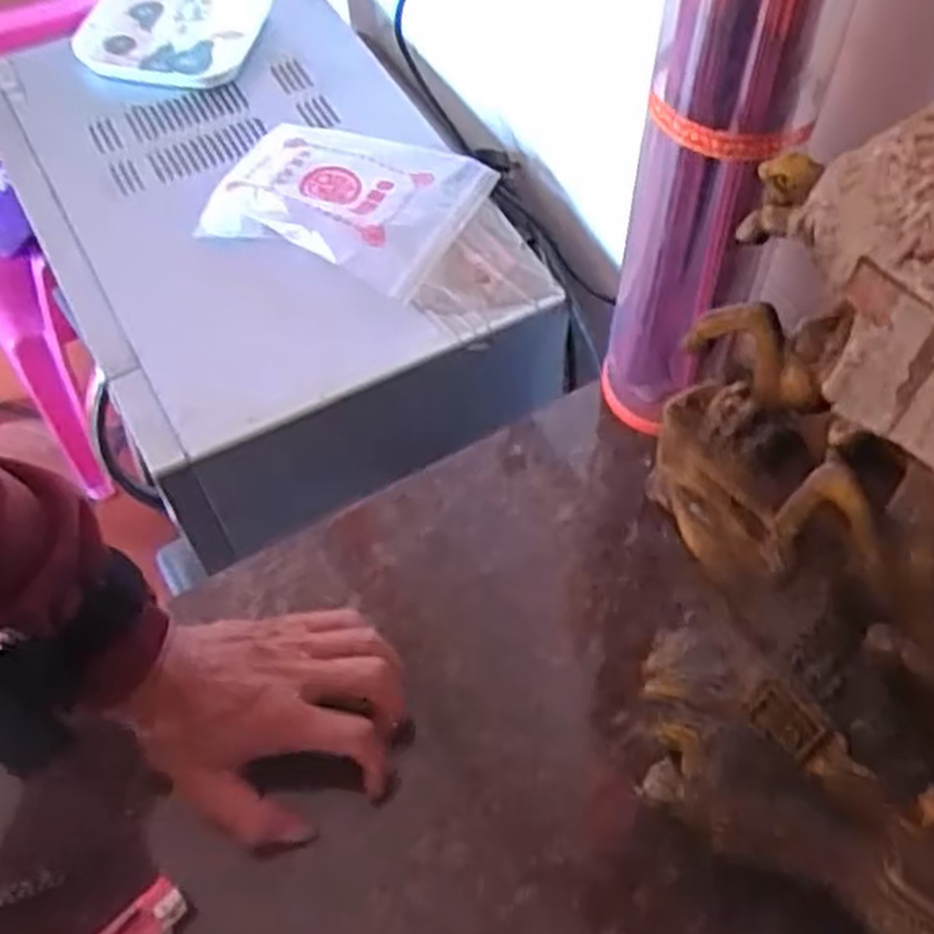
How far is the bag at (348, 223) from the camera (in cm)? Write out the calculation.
Opposite edges: (235, 164), (458, 237)
True size ≈ 17.6 cm
Apparent size = √((458 − 235)² + (237 − 164)²) = 235 px
Focal length ≈ 1000 px
Distance from the camera = focal length × true size / apparent size = 1000 × 17.6 / 235 = 74.9 cm
